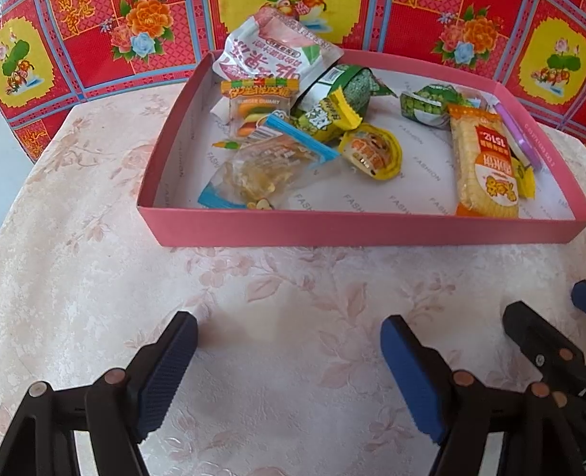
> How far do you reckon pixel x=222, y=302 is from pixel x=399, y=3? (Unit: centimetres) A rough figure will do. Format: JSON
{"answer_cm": 26}
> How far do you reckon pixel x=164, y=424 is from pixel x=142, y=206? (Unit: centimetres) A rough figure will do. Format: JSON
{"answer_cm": 10}
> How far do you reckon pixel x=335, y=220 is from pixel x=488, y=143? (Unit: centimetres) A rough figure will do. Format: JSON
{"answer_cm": 12}
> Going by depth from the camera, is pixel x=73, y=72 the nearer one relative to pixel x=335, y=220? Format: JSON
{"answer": false}
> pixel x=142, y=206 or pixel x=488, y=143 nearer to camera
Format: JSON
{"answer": "pixel x=142, y=206"}
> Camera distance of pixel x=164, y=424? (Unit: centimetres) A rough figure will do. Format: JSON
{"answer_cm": 9}
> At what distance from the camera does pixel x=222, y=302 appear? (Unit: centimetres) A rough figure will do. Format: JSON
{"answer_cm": 13}
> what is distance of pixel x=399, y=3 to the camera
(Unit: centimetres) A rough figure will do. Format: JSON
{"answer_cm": 17}
